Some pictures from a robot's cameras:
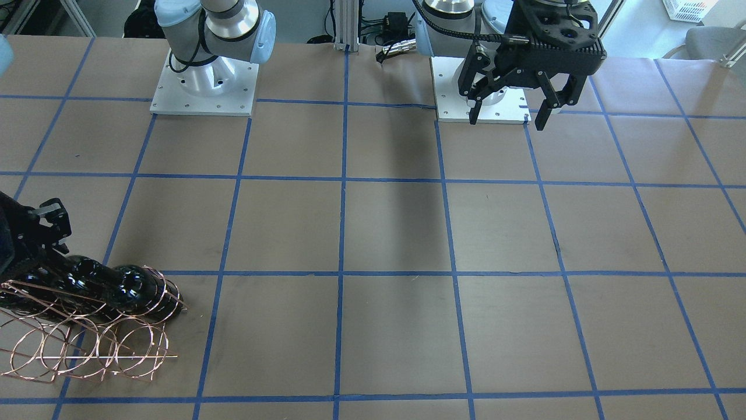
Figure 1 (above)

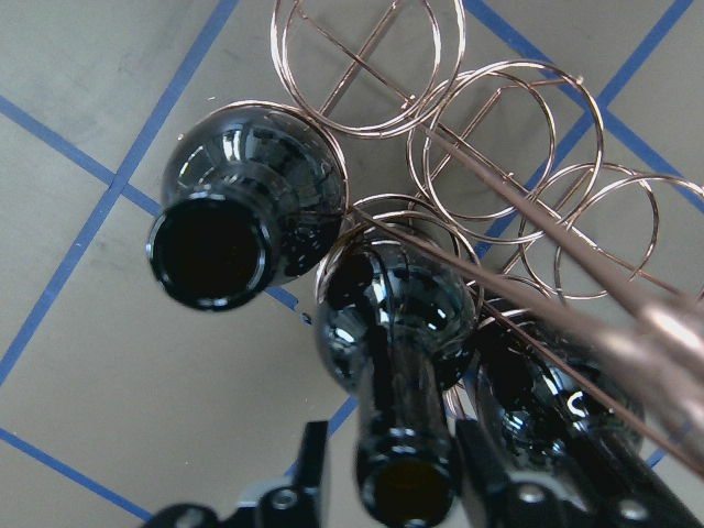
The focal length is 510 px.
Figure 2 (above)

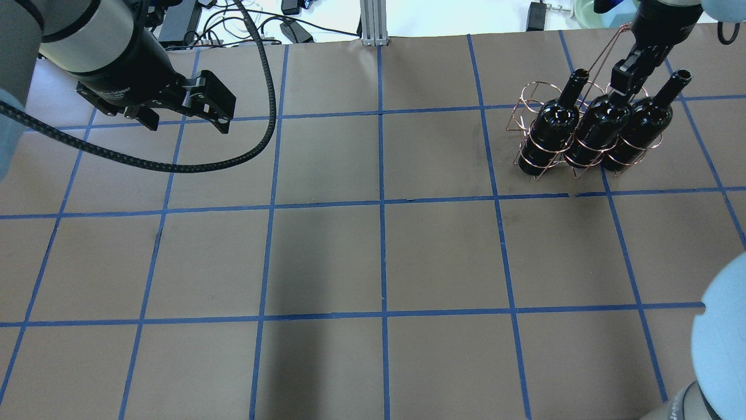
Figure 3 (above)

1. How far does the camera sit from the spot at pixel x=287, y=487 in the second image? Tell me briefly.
Close to 0.116m.
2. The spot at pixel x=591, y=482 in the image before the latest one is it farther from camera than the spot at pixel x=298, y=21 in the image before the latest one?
nope
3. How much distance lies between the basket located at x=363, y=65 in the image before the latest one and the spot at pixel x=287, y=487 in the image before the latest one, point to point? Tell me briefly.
0.285m
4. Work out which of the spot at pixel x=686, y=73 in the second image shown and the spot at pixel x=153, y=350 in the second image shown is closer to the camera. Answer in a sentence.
The spot at pixel x=686, y=73 in the second image shown is nearer.
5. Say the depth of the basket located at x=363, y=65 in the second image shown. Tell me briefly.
Roughly 0.335m from the viewpoint.
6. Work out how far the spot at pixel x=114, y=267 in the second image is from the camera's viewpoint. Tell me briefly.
0.377m from the camera.
